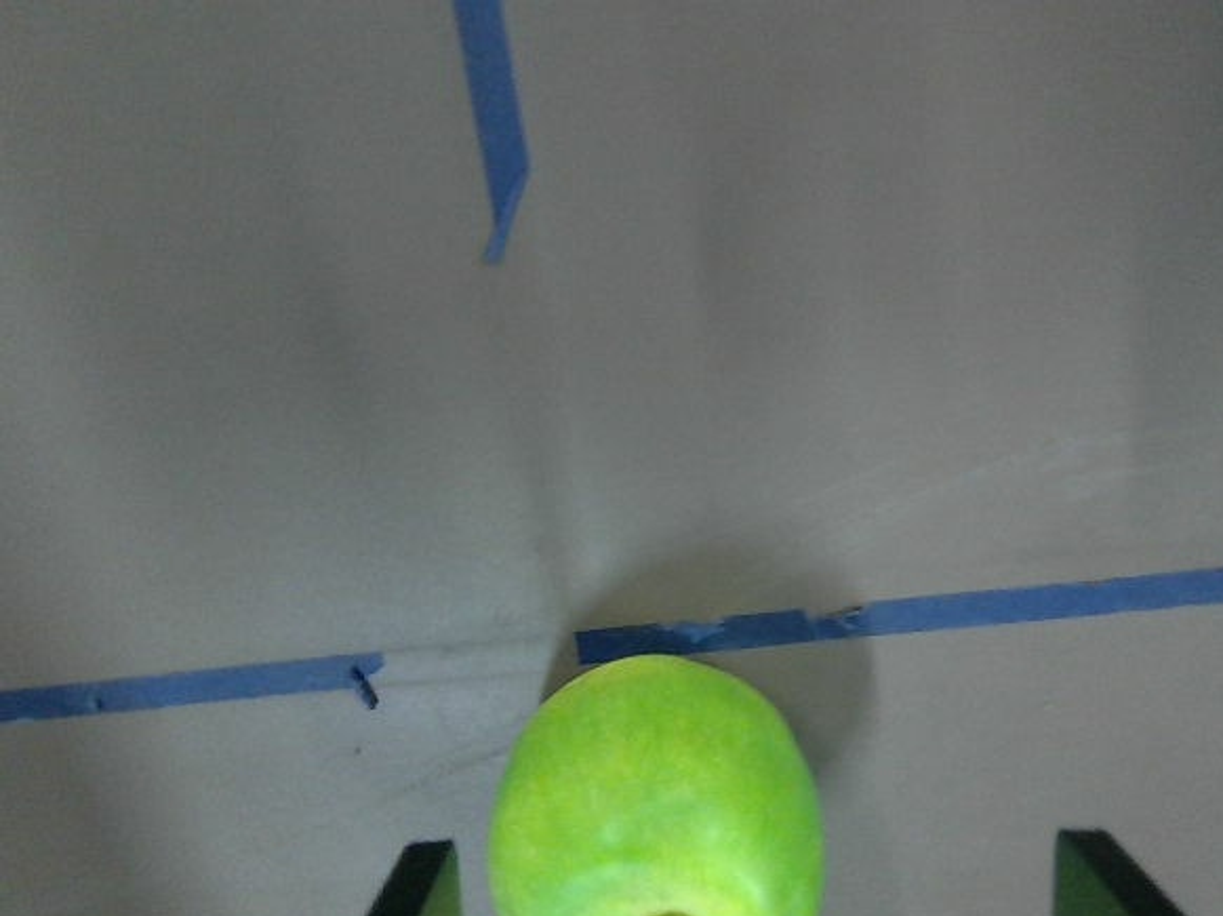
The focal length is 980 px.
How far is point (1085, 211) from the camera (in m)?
0.209
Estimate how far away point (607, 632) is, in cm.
25.0
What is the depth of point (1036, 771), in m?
0.260
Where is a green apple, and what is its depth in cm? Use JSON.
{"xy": [657, 826], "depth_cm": 20.0}
